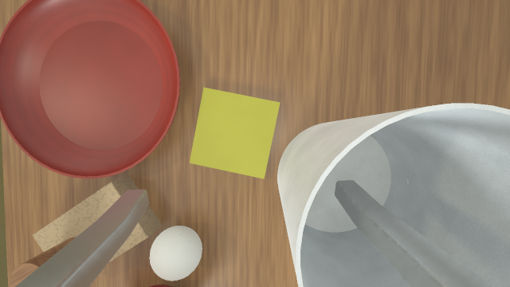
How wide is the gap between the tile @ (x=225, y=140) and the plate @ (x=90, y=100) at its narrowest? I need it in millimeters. 18
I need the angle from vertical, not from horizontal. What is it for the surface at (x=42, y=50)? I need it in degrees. 65
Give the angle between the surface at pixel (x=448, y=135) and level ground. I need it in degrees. 90
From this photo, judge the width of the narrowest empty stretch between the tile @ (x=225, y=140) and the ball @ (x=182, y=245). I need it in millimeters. 52
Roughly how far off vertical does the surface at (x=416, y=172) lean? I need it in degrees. 0
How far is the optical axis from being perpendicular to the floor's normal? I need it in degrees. 86
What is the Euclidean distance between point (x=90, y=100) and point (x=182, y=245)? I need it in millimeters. 148
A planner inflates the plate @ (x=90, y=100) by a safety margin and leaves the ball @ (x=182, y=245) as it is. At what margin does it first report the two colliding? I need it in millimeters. 57
